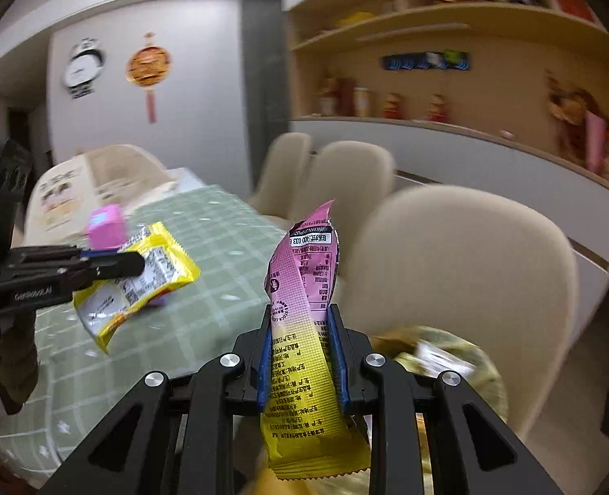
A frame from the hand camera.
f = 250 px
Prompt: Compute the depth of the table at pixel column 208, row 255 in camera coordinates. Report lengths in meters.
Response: 0.388 m

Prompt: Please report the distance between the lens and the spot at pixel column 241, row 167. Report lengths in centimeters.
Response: 221.7 cm

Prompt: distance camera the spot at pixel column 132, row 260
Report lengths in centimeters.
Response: 15.1 cm

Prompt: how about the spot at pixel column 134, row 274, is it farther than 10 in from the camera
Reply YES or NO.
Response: NO

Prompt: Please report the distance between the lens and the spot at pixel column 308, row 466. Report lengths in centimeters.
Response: 6.7 cm

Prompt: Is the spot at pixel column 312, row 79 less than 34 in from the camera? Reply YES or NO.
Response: NO

